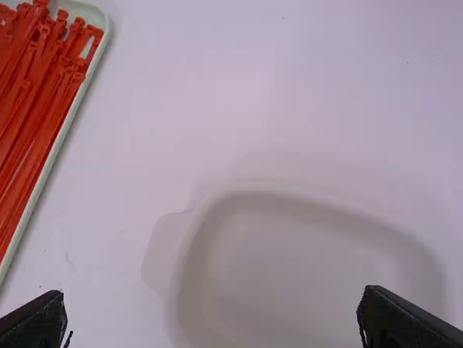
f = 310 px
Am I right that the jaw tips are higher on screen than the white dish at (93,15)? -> no
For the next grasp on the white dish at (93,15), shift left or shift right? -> left
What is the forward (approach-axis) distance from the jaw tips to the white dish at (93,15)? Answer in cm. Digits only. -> 30.6
